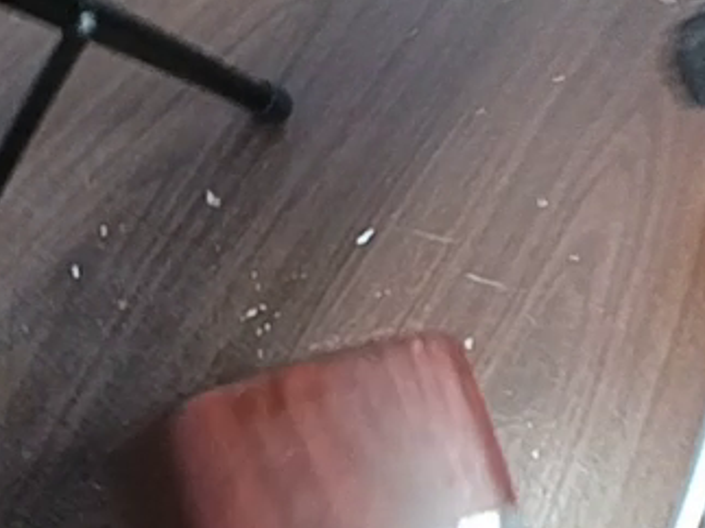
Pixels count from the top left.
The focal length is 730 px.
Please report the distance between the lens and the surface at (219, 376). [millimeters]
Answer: ~283 millimeters.
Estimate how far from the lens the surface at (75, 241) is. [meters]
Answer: ~0.295 meters.
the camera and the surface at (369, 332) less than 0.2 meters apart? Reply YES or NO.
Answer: NO.
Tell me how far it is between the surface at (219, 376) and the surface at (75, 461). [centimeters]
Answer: ~6.6 centimeters.
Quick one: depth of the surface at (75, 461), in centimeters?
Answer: ~25.6 centimeters.
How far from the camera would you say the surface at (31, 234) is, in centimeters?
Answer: ~29.3 centimeters.
